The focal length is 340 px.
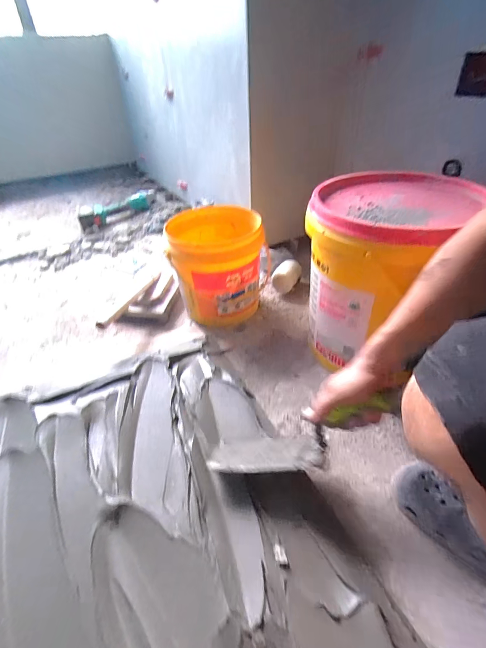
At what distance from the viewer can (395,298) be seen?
531 millimetres

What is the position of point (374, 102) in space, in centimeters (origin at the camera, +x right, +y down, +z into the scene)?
(31.3, -52.5, 79.9)

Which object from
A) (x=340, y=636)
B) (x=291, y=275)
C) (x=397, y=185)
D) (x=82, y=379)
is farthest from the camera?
(x=291, y=275)

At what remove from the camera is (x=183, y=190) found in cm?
150.7

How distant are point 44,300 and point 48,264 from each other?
22.0 centimetres

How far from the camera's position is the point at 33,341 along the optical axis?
0.864 m

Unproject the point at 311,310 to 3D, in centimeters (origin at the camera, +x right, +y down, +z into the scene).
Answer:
(15.1, -2.9, 73.6)

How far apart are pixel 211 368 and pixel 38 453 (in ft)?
1.105

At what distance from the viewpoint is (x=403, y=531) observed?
489mm

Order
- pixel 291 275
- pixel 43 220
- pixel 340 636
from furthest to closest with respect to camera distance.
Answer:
pixel 43 220
pixel 291 275
pixel 340 636

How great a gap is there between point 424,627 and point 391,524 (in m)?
0.114

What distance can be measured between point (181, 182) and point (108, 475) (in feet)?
4.123

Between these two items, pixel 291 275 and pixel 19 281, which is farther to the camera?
pixel 19 281

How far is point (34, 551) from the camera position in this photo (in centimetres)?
44.0

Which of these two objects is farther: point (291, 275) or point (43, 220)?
point (43, 220)

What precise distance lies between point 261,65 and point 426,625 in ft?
3.040

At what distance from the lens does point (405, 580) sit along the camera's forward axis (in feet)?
1.471

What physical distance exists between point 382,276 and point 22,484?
2.100ft

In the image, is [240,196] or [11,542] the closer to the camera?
[11,542]

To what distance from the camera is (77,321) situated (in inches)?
36.81

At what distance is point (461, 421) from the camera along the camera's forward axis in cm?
17.1

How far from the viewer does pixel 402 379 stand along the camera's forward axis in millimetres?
453

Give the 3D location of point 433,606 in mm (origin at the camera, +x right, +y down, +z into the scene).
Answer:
(242, 359, 427)
